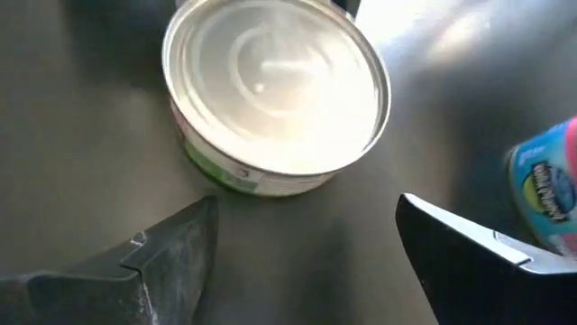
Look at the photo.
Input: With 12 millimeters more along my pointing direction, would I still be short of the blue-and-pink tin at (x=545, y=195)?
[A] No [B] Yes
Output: B
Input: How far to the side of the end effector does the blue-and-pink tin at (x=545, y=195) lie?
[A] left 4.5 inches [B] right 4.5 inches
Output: B
